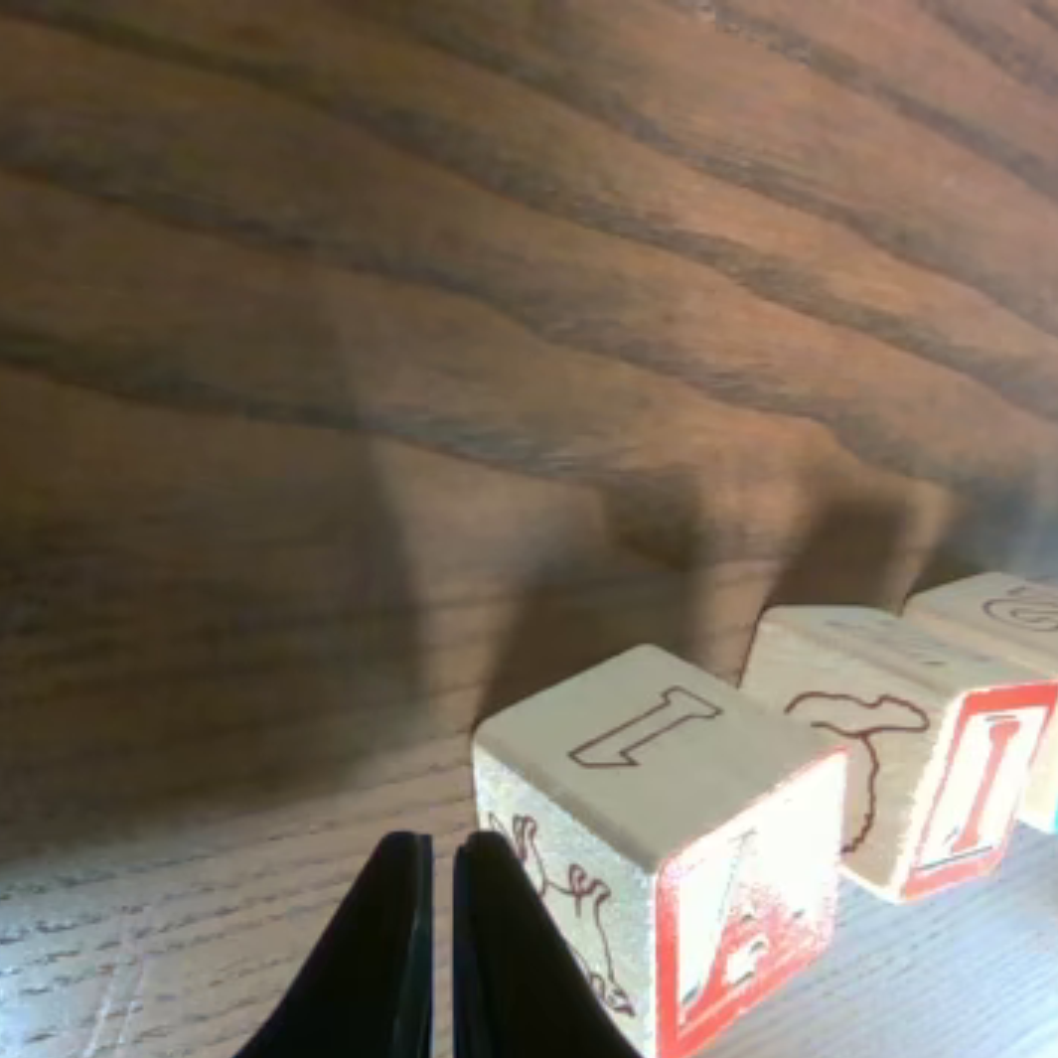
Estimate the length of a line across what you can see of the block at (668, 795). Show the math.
Real size: about 4.0 cm
Endpoints: (587, 672), (787, 975)
Size in the image = sqrt((787 - 587)^2 + (975 - 672)^2) = 363 px
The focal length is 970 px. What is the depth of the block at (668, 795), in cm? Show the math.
Distance = focal length * real size / size in the image = 970 * 4.0 / 363 = 10.7 cm
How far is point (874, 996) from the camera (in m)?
0.204
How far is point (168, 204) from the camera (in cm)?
7.8
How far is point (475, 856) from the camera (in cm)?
8.6
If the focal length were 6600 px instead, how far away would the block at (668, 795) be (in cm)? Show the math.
Distance = focal length * real size / size in the image = 6600 * 4.0 / 363 = 72.7 cm
